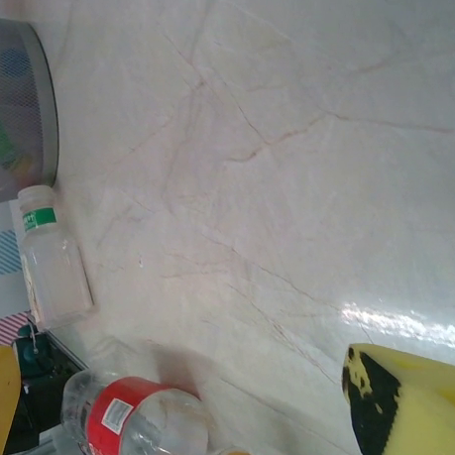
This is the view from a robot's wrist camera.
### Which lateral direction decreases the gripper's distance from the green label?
Left.

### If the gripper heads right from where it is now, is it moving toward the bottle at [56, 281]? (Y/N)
N.

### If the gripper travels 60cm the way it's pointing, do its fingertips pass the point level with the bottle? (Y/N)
Y.

